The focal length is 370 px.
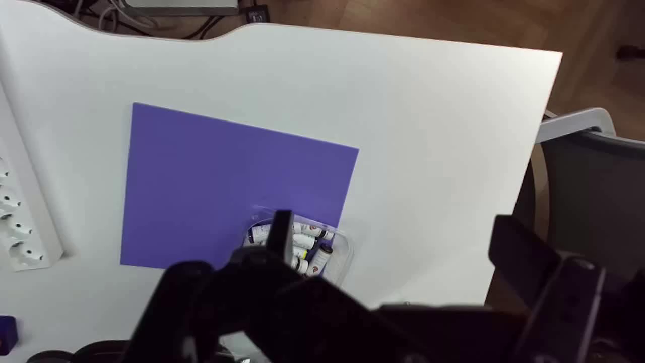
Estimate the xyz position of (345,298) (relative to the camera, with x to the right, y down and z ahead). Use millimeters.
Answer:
(5, 28, 91)

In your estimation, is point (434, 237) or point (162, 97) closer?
point (162, 97)

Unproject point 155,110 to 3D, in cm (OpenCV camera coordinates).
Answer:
(-22.8, -9.9, 49.8)

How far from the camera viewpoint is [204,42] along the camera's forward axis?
478 millimetres

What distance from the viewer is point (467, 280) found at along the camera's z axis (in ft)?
2.401

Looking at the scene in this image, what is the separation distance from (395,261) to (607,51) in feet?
5.491

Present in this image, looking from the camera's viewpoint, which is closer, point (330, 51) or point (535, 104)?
point (330, 51)

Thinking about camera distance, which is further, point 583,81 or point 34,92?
point 583,81

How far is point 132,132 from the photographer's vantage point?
50.4 centimetres

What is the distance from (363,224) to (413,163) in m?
0.133

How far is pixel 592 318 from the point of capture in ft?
0.280

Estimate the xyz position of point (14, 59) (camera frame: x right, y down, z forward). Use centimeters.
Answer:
(-37.4, -14.9, 44.6)

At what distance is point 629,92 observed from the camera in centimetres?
176.1

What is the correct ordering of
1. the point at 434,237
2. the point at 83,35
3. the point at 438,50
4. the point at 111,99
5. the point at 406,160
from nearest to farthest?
the point at 83,35
the point at 111,99
the point at 438,50
the point at 406,160
the point at 434,237

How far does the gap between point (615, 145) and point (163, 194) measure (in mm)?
863

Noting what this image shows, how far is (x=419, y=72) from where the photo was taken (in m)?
0.549

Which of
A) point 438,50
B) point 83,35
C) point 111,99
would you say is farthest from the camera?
point 438,50

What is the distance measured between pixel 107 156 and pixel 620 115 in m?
2.186

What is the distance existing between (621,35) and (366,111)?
5.729ft

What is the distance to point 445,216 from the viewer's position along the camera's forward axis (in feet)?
2.170

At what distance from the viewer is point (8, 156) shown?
455mm

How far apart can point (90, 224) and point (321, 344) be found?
1.883 ft

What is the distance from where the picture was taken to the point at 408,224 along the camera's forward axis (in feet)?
2.140
